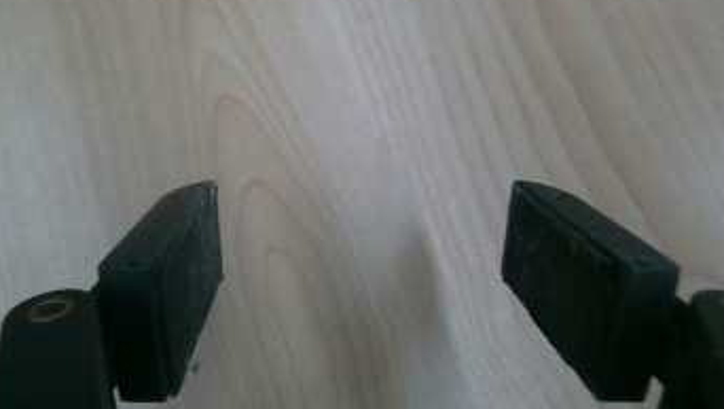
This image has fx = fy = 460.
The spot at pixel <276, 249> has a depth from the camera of 138 millimetres.
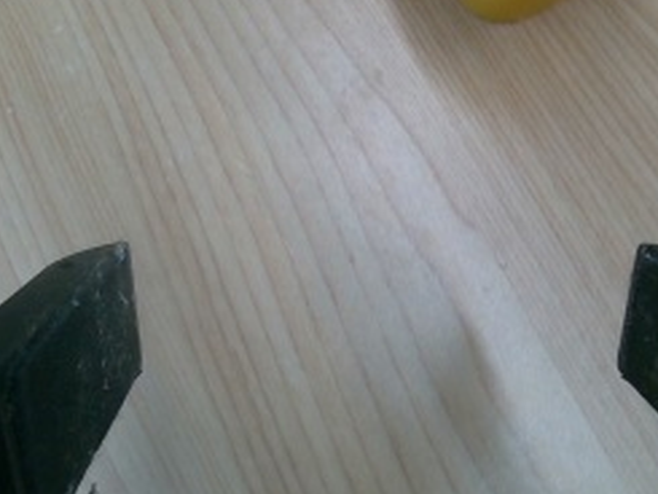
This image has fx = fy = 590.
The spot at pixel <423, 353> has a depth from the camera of 153 millimetres.
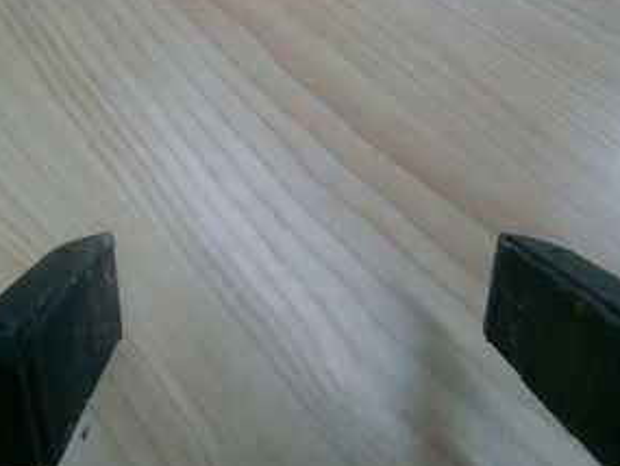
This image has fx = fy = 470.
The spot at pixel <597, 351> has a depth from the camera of 72 millimetres.
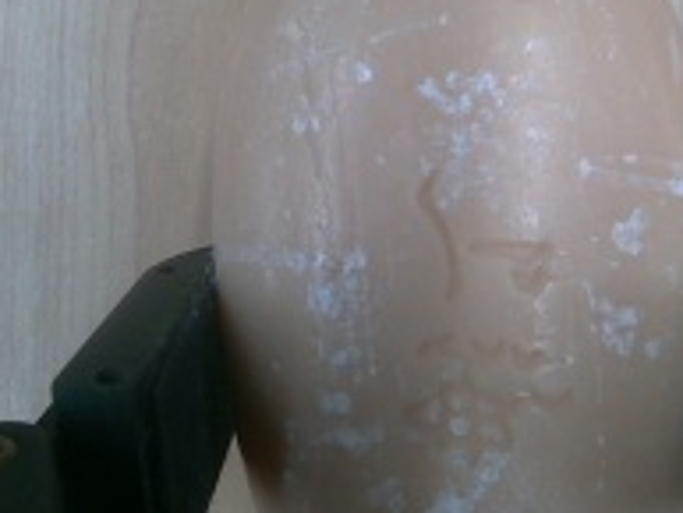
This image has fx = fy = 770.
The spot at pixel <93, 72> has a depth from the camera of 126 millimetres.
